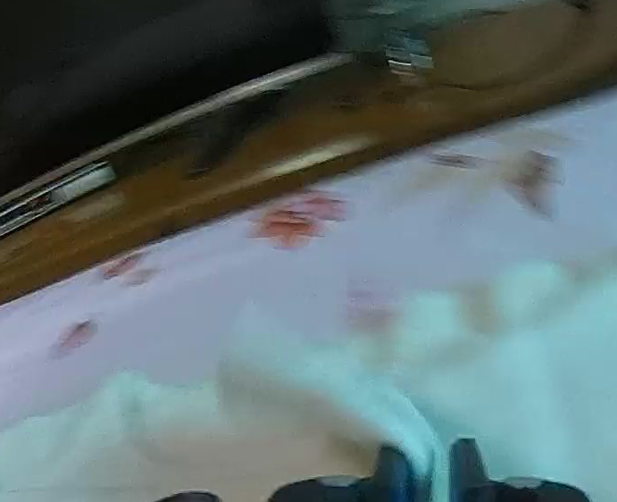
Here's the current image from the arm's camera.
The distance separating the surface at (162, 198) and the surface at (104, 339) is roughly 18.5 inches.
Measured from the camera, the farther of the surface at (556, 179) and the surface at (104, 339) is the surface at (104, 339).
The surface at (62, 241) and the surface at (218, 268) differ in depth, and the closer of them is the surface at (218, 268).
In this image, the depth of the surface at (261, 138) is roughly 34.9 inches.
